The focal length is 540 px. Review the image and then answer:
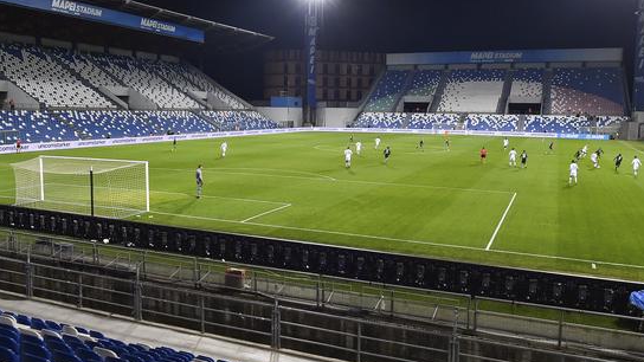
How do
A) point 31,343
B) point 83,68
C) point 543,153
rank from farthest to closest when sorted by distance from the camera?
1. point 83,68
2. point 543,153
3. point 31,343

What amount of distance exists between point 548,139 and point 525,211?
56.0 metres

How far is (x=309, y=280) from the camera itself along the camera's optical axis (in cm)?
1400

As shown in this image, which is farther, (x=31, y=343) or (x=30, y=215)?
(x=30, y=215)

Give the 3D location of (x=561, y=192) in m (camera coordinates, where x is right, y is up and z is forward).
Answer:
(13.36, -0.63, 30.22)

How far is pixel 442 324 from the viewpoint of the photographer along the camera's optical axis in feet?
37.5

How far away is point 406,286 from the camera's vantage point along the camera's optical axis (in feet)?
43.3

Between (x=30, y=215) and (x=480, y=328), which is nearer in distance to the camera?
(x=480, y=328)

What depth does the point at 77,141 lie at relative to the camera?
5410 centimetres

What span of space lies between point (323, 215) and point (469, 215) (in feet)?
21.2

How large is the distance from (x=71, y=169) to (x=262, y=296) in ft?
83.1

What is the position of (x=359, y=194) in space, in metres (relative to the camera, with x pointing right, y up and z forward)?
(1.99, -0.72, 28.93)

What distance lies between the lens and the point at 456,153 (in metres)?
52.5

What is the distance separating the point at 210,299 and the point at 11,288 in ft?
20.2

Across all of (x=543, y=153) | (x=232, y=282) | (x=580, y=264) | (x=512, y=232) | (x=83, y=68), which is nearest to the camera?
(x=232, y=282)

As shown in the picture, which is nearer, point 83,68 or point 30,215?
point 30,215

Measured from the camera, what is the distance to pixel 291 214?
948 inches

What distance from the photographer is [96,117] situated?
62268 millimetres

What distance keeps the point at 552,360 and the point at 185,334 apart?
7.02 m

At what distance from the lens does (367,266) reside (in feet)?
47.5

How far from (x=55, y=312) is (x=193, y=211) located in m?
12.8

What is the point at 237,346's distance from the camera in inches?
409

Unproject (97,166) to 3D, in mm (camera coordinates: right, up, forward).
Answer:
(-14435, 954, 35090)
